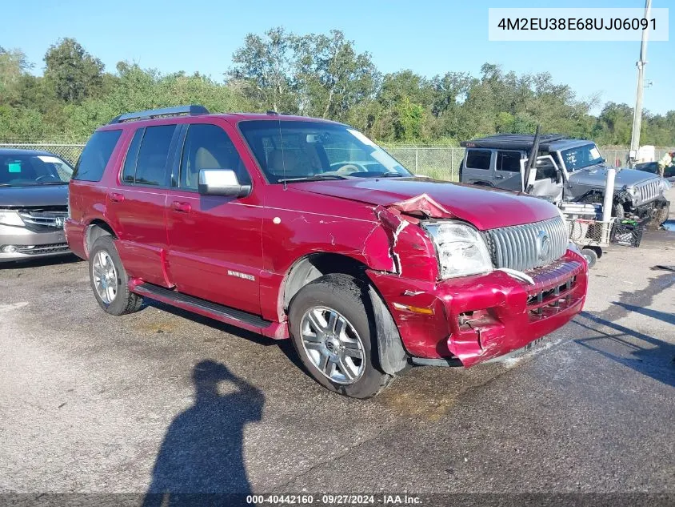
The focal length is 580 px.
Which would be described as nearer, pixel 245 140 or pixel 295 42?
pixel 245 140

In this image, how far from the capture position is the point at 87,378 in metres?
4.42

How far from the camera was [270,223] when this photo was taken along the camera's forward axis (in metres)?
4.11

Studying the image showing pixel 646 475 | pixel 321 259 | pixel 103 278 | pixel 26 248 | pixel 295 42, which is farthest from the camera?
pixel 295 42

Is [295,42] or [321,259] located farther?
[295,42]

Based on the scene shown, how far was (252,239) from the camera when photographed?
4.25m

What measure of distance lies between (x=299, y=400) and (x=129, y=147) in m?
3.22

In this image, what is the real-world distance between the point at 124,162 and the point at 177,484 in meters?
3.64

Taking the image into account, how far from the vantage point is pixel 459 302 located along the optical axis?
3.28m

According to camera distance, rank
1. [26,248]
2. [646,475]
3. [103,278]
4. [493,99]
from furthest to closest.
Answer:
[493,99]
[26,248]
[103,278]
[646,475]

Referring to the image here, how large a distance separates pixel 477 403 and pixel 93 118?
27.9 metres

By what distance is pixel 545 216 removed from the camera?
4.19 metres

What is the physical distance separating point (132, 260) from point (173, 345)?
3.18 feet

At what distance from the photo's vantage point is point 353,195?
150 inches

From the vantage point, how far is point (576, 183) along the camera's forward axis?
37.9 feet

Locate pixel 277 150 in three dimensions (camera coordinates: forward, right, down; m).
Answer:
(4.60, -0.47, -0.81)

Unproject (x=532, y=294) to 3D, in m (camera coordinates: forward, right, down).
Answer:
(3.58, 1.19, 0.25)

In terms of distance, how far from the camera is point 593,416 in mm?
3653

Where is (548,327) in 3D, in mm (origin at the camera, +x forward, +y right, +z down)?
(3774, 1364, 476)

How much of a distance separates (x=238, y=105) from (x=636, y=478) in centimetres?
3475

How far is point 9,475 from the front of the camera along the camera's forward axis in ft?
10.1

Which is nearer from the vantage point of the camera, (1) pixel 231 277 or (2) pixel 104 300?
(1) pixel 231 277

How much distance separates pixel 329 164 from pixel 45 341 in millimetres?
3054
